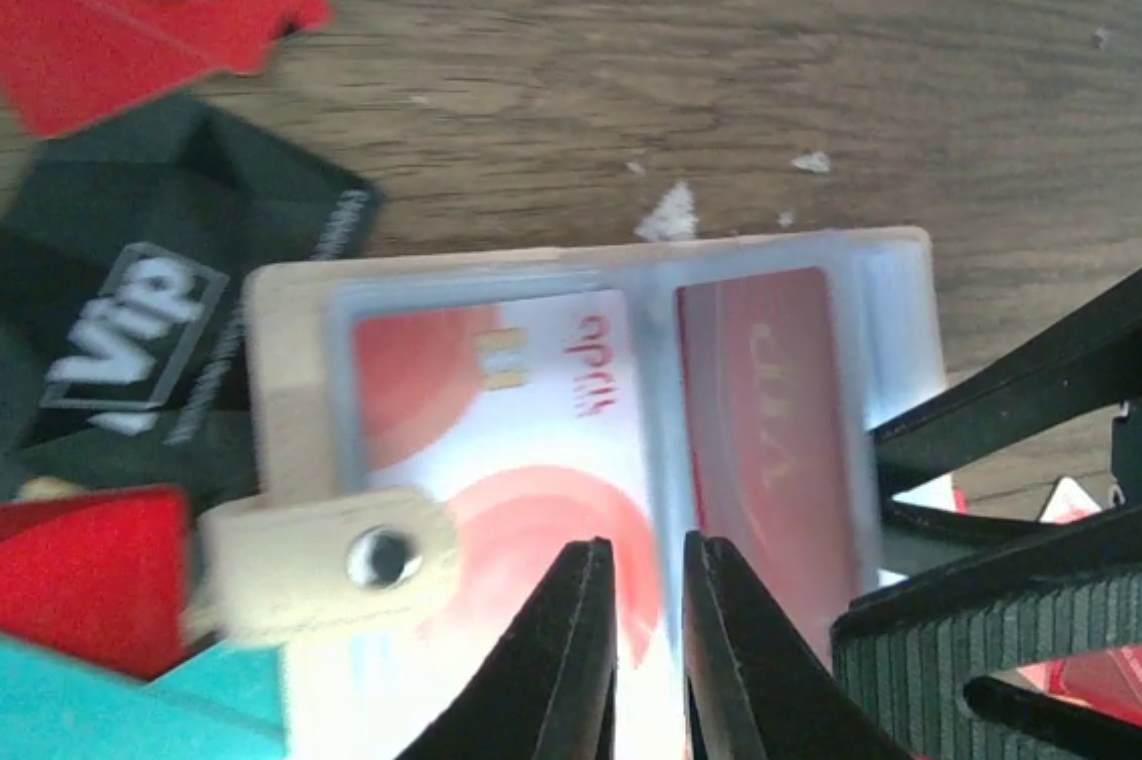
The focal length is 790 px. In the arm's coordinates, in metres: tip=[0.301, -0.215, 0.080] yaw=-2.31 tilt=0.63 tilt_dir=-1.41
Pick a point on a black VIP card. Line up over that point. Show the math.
Black VIP card: at (177, 282)
Spot straight below the gripper: (524, 497)
Error right in the picture: about -0.059 m
Error up in the picture: about 0.040 m
Picture right, in the arm's axes = (cos(yaw), sin(yaw)) = (cos(-2.31), sin(-2.31)) = (-0.674, -0.739)
Picture up, in the arm's axes = (-sin(yaw), cos(yaw)) = (0.739, -0.674)
Move = error right * picture right + error up * picture up = -0.059 * (-0.674, -0.739) + 0.040 * (0.739, -0.674) = (0.069, 0.017) m
New position = tip + move = (0.301, -0.215) + (0.069, 0.017) = (0.370, -0.198) m
Distance to move = sqrt(0.069^2 + 0.017^2) = 0.071 m
Lined up before the move (within 0.02 m)? 0.071 >= 0.02, so no
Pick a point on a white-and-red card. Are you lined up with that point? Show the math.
White-and-red card: at (487, 415)
Spot straight below the gripper: (524, 497)
Error right in the picture: about -0.007 m
Error up in the picture: about 0.015 m
Picture right, in the arm's axes = (cos(yaw), sin(yaw)) = (cos(-2.31), sin(-2.31)) = (-0.674, -0.739)
Picture up, in the arm's axes = (-sin(yaw), cos(yaw)) = (0.739, -0.674)
Move = error right * picture right + error up * picture up = -0.007 * (-0.674, -0.739) + 0.015 * (0.739, -0.674) = (0.016, -0.005) m
New position = tip + move = (0.301, -0.215) + (0.016, -0.005) = (0.317, -0.220) m
Distance to move = sqrt(0.016^2 + (-0.005)^2) = 0.017 m
Lined up (within 0.02 m)? 0.017 < 0.02, so yes
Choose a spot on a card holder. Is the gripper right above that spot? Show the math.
Card holder: at (298, 332)
Spot straight below the gripper: (524, 497)
Error right in the picture: about -0.039 m
Error up in the picture: about 0.031 m
Picture right, in the arm's axes = (cos(yaw), sin(yaw)) = (cos(-2.31), sin(-2.31)) = (-0.674, -0.739)
Picture up, in the arm's axes = (-sin(yaw), cos(yaw)) = (0.739, -0.674)
Move = error right * picture right + error up * picture up = -0.039 * (-0.674, -0.739) + 0.031 * (0.739, -0.674) = (0.049, 0.008) m
New position = tip + move = (0.301, -0.215) + (0.049, 0.008) = (0.350, -0.207) m
Distance to move = sqrt(0.049^2 + 0.008^2) = 0.050 m
Lined up (within 0.02 m)? 0.050 >= 0.02, so no
